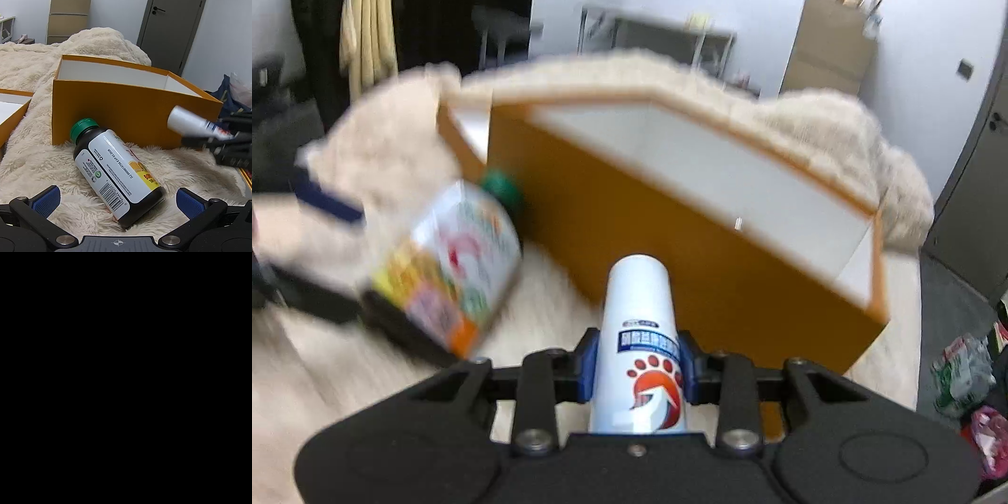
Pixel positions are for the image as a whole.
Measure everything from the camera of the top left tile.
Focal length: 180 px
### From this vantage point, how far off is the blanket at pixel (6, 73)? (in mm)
696 mm, roughly.

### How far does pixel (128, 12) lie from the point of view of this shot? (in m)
I'd estimate 1.940 m.

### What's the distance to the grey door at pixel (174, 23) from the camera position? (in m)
I'd say 2.127 m.

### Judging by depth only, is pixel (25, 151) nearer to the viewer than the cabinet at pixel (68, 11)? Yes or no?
yes

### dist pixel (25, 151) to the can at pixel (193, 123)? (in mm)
Just about 251 mm.

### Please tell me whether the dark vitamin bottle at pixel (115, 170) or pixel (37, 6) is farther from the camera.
I think pixel (37, 6).

